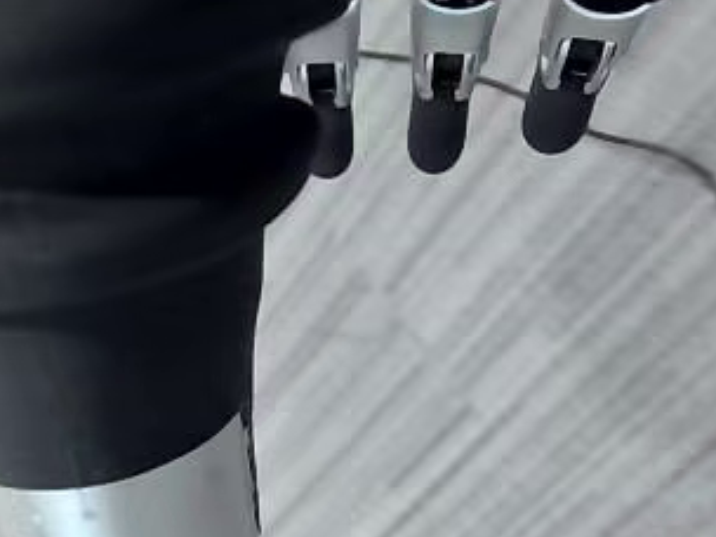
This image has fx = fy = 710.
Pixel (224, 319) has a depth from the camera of 7.3 cm.
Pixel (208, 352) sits 7.3 cm from the camera.
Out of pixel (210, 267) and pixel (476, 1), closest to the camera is pixel (210, 267).
